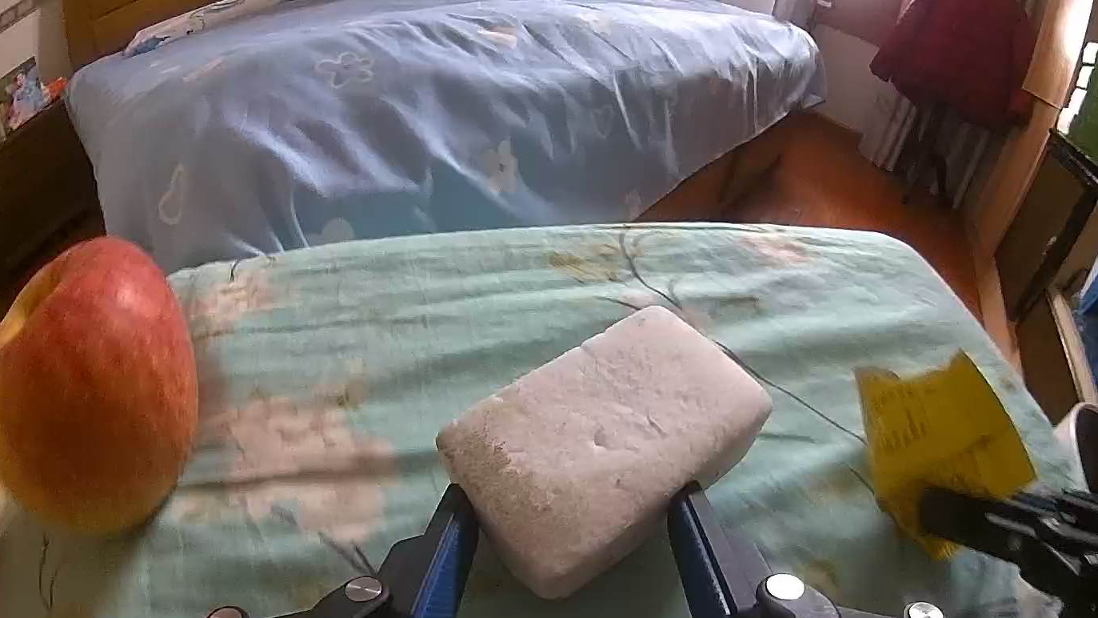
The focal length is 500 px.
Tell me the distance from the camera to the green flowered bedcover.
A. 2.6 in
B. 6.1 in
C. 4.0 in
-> B.
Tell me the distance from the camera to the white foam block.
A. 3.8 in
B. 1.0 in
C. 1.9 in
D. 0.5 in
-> A.
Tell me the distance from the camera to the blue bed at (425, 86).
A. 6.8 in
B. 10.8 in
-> B.
